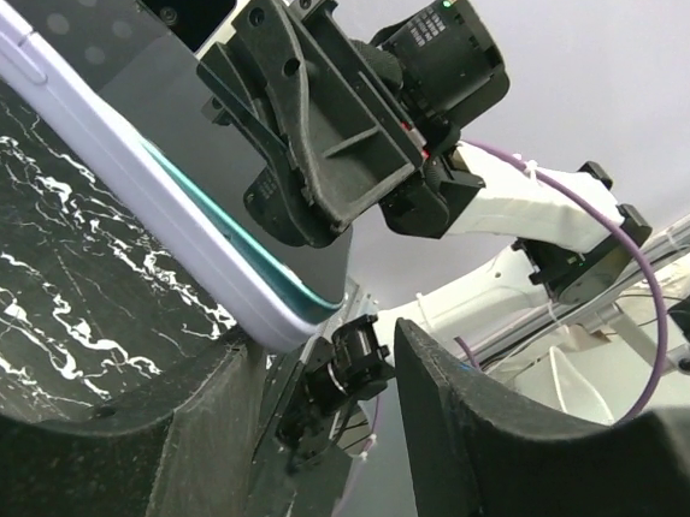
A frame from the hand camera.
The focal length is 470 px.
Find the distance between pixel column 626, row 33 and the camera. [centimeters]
Roughly 60.7 centimeters.
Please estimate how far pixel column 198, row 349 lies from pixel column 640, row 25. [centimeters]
Roughly 68.1 centimeters.
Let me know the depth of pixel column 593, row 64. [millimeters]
Roughly 632 millimeters.
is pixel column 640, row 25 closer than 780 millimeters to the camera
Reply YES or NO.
YES.
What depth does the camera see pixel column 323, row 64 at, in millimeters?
Roughly 202 millimeters.
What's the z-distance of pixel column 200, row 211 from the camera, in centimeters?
Roughly 10.5 centimeters.
